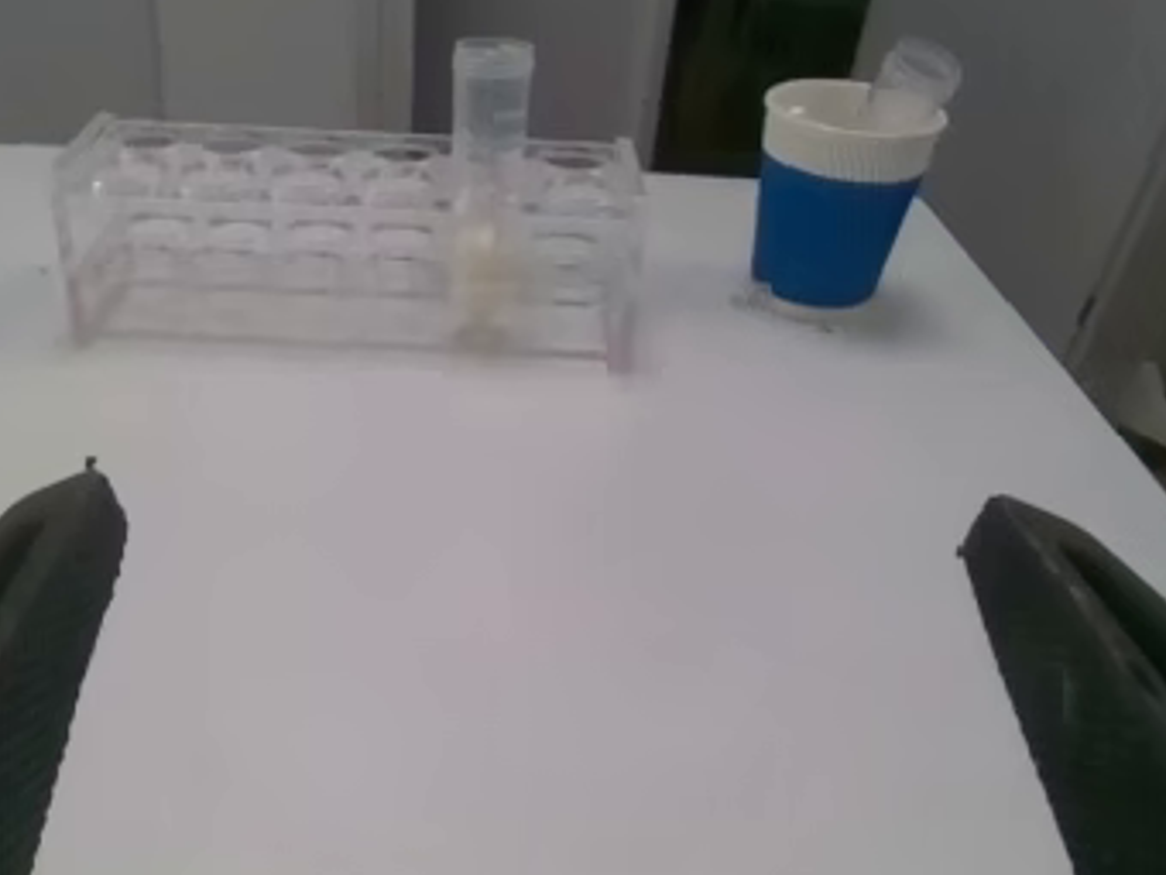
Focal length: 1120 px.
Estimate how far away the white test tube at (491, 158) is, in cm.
43.9
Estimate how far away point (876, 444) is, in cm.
43.3
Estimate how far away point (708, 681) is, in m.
0.327
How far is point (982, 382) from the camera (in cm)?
47.6
